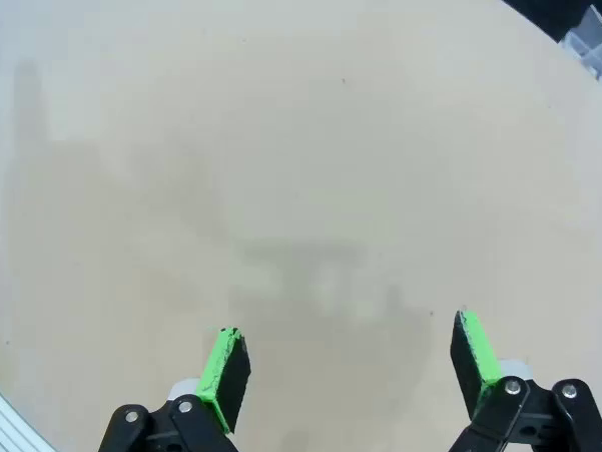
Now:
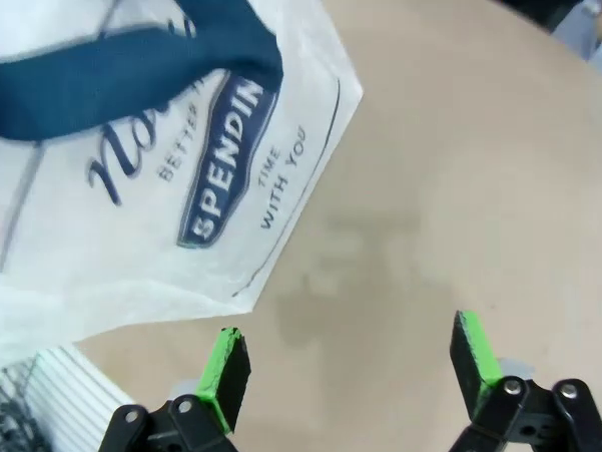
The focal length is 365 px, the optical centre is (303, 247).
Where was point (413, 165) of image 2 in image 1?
[372, 121]
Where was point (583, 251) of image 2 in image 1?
[567, 240]
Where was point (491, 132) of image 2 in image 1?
[465, 97]
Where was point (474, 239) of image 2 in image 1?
[442, 212]
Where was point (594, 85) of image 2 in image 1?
[576, 72]
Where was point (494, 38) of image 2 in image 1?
[472, 9]
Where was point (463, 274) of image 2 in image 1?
[428, 253]
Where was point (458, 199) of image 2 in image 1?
[425, 165]
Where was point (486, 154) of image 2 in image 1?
[459, 119]
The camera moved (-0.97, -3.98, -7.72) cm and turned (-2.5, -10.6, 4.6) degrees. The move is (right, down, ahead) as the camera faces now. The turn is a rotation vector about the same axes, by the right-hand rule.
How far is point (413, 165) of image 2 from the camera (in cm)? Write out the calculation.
Same point in image 1: (372, 121)
Lens distortion: too large to triangulate
Depth by eye ≈ 33.3 cm
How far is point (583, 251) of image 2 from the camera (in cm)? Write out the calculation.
Same point in image 1: (567, 240)
Lens distortion: too large to triangulate
Depth by eye ≈ 28.5 cm
